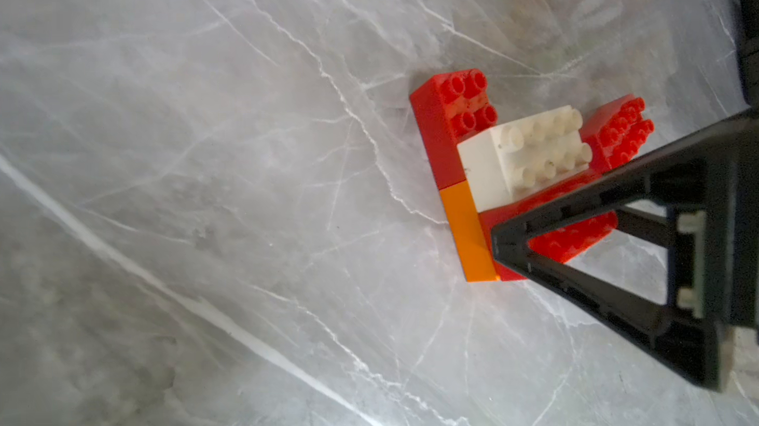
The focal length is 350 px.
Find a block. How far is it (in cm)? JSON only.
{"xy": [529, 153], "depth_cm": 15.7}
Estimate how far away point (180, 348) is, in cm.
12.2
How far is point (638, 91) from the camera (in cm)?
29.1
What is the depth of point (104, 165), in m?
0.118
